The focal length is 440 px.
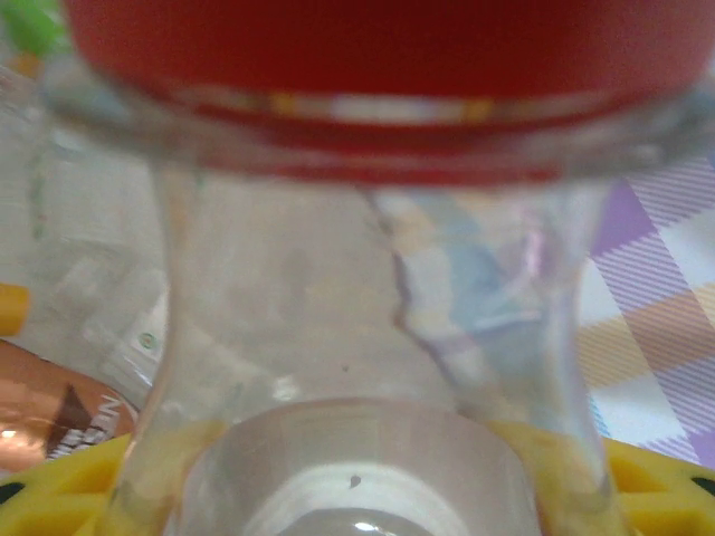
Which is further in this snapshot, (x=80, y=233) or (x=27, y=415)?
(x=80, y=233)

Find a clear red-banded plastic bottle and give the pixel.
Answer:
[369, 290]

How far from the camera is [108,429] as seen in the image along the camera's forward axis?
85mm

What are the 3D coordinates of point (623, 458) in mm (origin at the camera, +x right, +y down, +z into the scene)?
(50, 35, 80)

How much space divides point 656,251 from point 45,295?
0.703 meters

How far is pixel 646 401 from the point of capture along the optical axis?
607 mm

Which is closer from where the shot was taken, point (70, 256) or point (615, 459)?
point (615, 459)

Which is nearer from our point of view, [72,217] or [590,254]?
[72,217]

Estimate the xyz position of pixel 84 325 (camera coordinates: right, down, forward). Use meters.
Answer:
(-0.164, 0.034, 0.267)

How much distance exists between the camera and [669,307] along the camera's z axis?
59.1cm

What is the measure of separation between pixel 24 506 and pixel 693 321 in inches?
28.29

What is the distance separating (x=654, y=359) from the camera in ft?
1.974

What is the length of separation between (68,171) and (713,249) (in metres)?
0.719

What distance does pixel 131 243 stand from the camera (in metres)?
0.312

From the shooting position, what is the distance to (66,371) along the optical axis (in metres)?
0.239

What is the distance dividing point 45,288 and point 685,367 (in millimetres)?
727

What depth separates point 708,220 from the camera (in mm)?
567

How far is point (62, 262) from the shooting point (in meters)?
0.280
